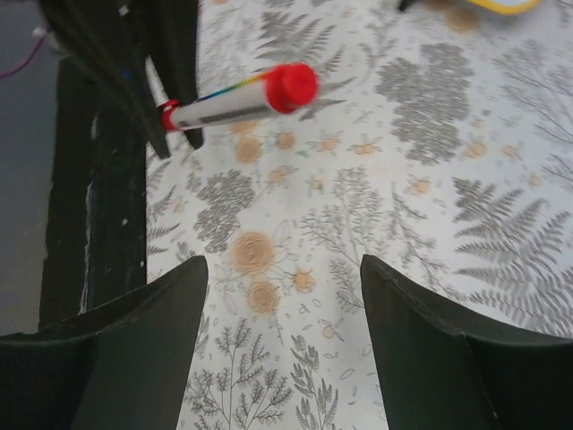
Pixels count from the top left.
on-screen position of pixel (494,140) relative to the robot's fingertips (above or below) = above
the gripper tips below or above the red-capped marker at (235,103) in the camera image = below
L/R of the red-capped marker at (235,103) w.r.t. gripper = left
